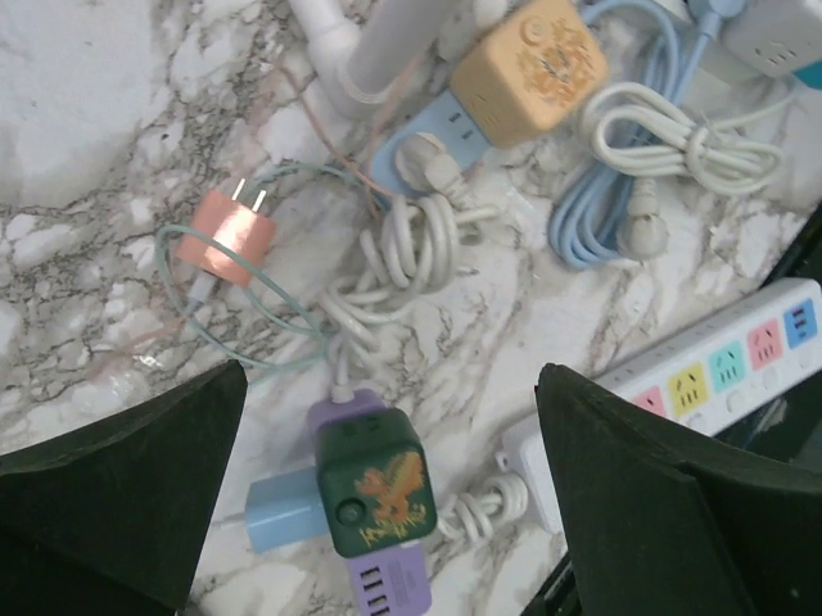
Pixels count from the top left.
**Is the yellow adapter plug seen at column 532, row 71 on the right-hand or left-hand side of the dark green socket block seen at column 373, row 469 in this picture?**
Right.

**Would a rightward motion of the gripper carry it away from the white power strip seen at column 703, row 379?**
No.

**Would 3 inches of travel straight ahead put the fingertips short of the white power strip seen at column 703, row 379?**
Yes.

